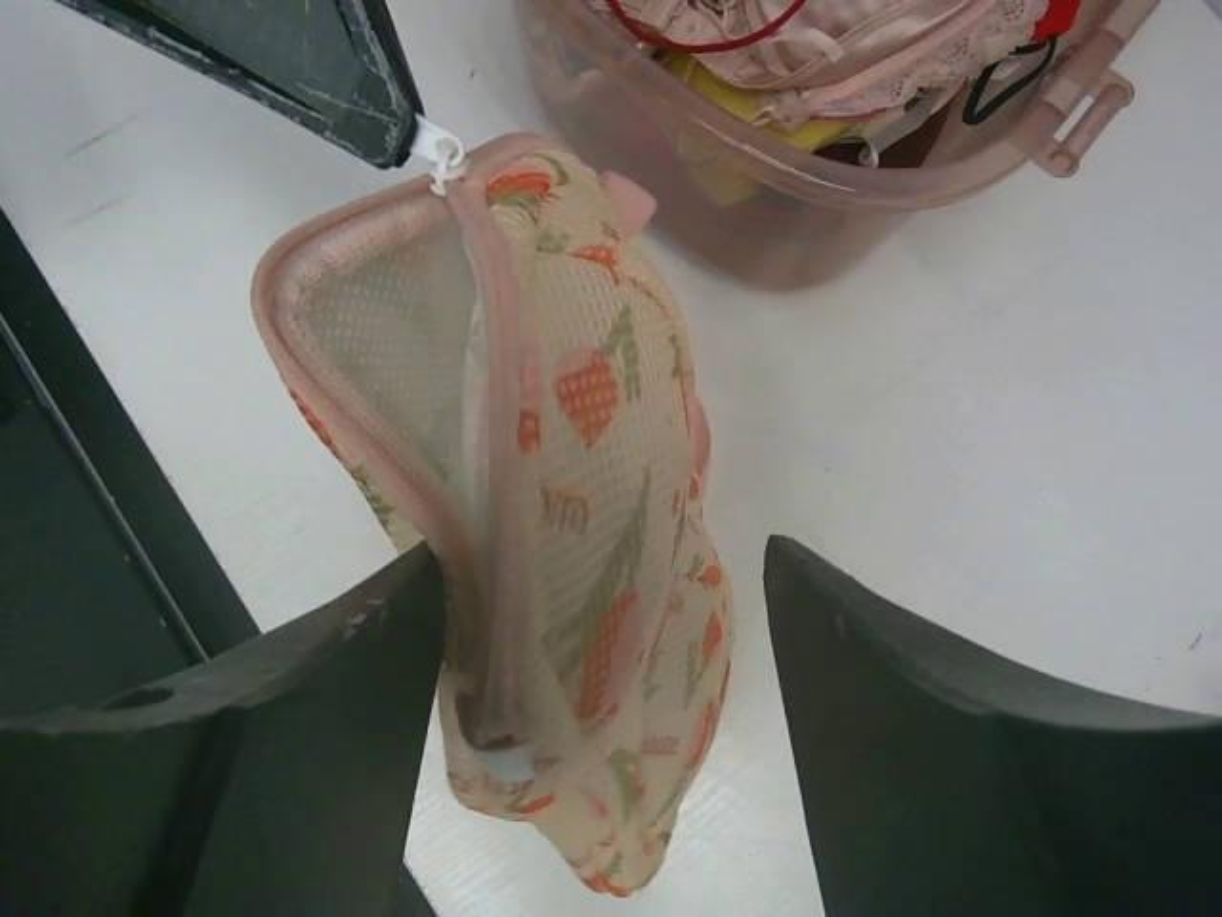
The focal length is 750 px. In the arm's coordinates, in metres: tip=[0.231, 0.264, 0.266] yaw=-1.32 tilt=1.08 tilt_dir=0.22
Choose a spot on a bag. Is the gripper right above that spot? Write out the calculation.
Bag: at (506, 352)
Where the gripper would land: (605, 557)
Error right in the image ≈ -0.020 m
Error up in the image ≈ 0.035 m
Image right, in the arm's axes = (cos(yaw), sin(yaw)) = (cos(-1.32), sin(-1.32)) = (0.248, -0.969)
Image up, in the arm's axes = (-sin(yaw), cos(yaw)) = (0.969, 0.248)
Move = error right × image right + error up × image up = -0.020 × (0.248, -0.969) + 0.035 × (0.969, 0.248) = (0.029, 0.028) m
New position = tip + move = (0.231, 0.264) + (0.029, 0.028) = (0.260, 0.292) m
Distance to move = √(0.029² + 0.028²) = 0.040 m
Lined up (within 0.02 m)? 0.040 ≥ 0.02, so no
